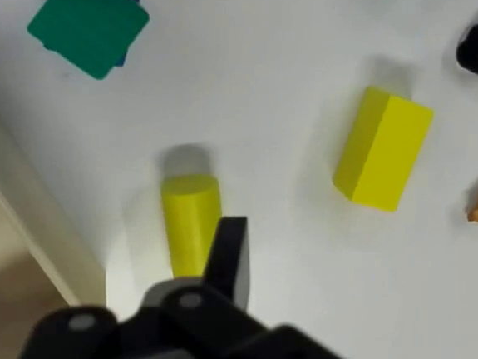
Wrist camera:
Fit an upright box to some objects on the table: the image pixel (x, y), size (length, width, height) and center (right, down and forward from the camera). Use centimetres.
yellow rectangular block: [385, 140]; [5.8, 3.1, 3.0]; [7.3, -1.8, 32.1] cm

